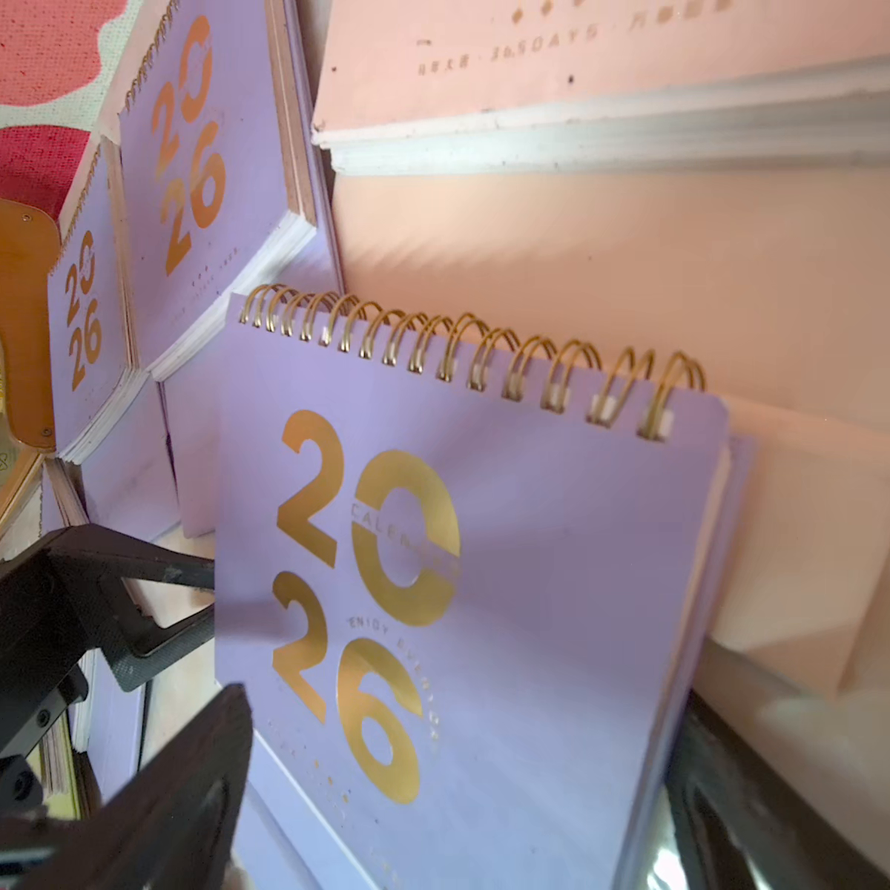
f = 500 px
From the hand camera's perspective, the lilac cover at x=551, y=656 is offset from the gripper centerline by 0.011 meters up.
Centering the tool tip on the lilac cover at x=551, y=656 calls for a sideways translation of 0.019 meters right.
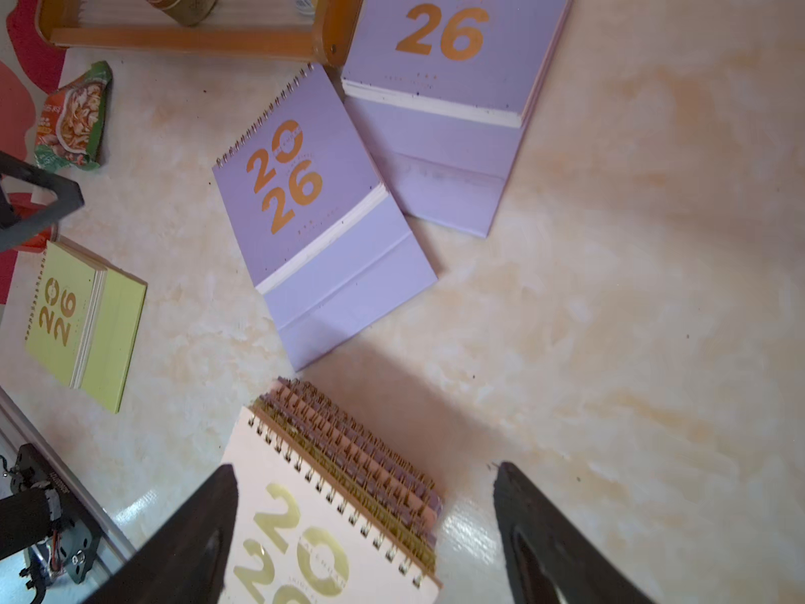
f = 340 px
Centering the tool tip on the lilac calendar at x=334, y=258 calls for a sideways translation of 0.026 meters left.
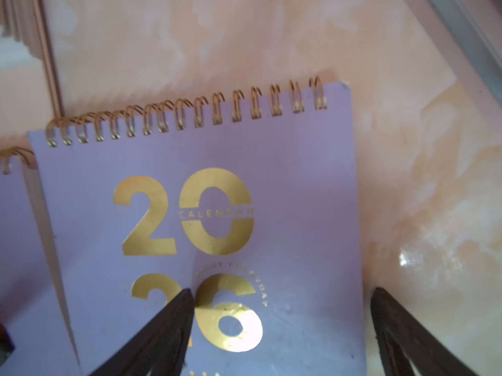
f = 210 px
Centering the tool tip on the lilac cover at x=288, y=154 calls for a sideways translation of 0.003 meters right.
